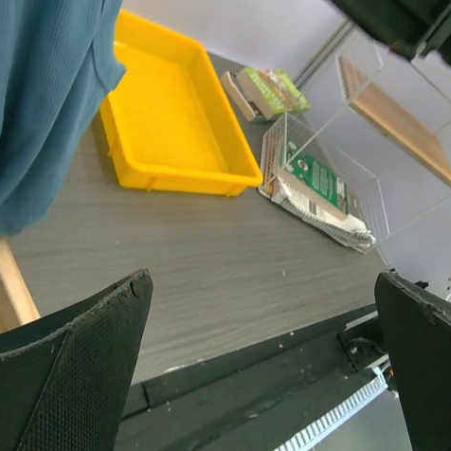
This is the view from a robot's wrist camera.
<question>Down or up in the picture: which way must the grey-blue garment at (45, 66) go to end up at the wooden base board at (4, 307)?</question>
<answer>down</answer>
<question>Suppose the grey-blue garment at (45, 66) doesn't move. Would the gripper need to move left to come in line with it?</question>
<answer>yes</answer>
<question>Would getting the wooden base board at (4, 307) to the grey-blue garment at (45, 66) involve moving it closer to the camera or farther from the camera?</question>
<answer>closer</answer>
<question>For the wooden base board at (4, 307) to end up horizontally centred in the image, which way sideways does it need to move?</question>
<answer>right</answer>
